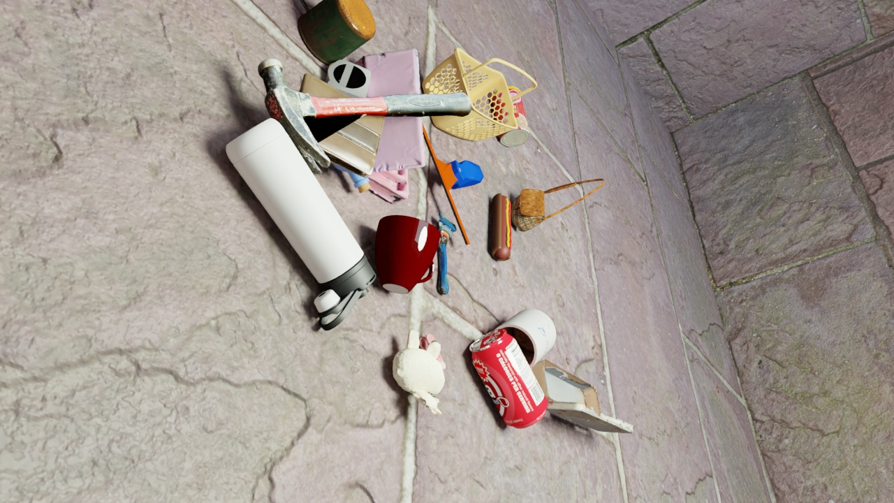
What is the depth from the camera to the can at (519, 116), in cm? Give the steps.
Edges: (517, 87), (504, 146)
Real size across the line of sight ≈ 13.4 cm
Size in pixels = √((517 − 504)² + (146 − 87)²) = 60 px
Focal length ≈ 640 px
Depth = focal length × real size / size in pixels = 640 × 13.4 / 60 = 142.9 cm
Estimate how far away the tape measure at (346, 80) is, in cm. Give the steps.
Edges: (327, 77), (371, 77)
Real size across the line of sight ≈ 6.4 cm
Size in pixels = 371 − 327 = 44 px
Depth = focal length × real size / size in pixels = 640 × 6.4 / 44 = 93.1 cm
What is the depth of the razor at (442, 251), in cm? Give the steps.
Edges: (446, 218), (445, 295)
Real size across the line of sight ≈ 12.1 cm
Size in pixels = √((446 − 445)² + (295 − 218)²) = 77 px
Depth = focal length × real size / size in pixels = 640 × 12.1 / 77 = 100.6 cm
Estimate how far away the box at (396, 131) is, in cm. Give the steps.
Edges: (387, 52), (402, 199)
Real size across the line of sight ≈ 22.2 cm
Size in pixels = √((402 − 387)² + (199 − 52)²) = 148 px
Depth = focal length × real size / size in pixels = 640 × 22.2 / 148 = 96.0 cm
